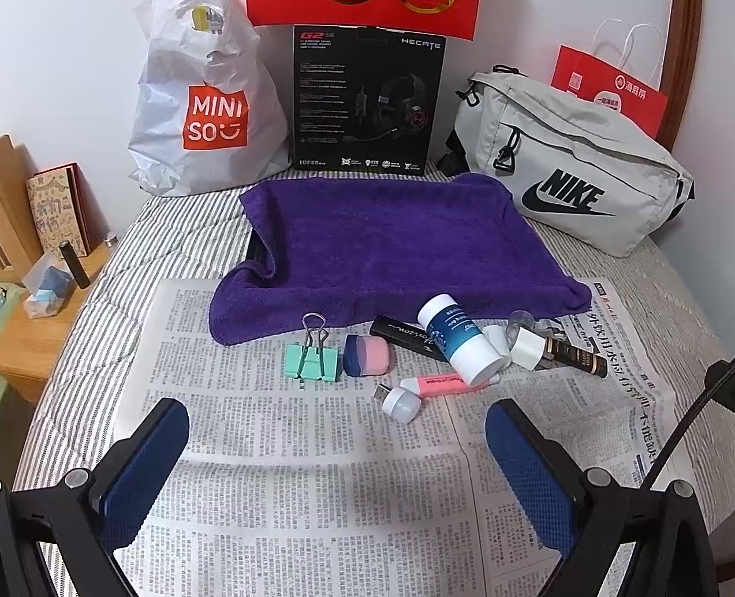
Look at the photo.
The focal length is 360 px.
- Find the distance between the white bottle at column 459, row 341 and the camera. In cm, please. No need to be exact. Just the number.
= 27
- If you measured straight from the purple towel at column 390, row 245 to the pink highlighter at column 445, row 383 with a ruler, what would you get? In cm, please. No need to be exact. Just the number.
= 19
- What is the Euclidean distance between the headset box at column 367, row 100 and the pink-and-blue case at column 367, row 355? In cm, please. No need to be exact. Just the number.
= 37
